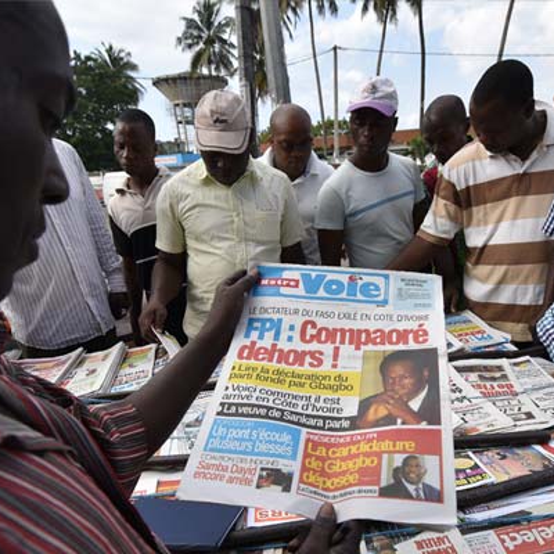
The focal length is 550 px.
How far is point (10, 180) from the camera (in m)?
0.55
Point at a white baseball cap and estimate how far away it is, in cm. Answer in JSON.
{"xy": [222, 122], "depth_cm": 163.9}
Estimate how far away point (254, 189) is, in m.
1.75
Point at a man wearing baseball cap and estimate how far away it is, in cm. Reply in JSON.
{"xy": [218, 215], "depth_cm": 170.5}
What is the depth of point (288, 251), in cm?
181.8
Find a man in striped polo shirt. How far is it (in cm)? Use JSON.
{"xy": [500, 198], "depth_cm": 160.7}
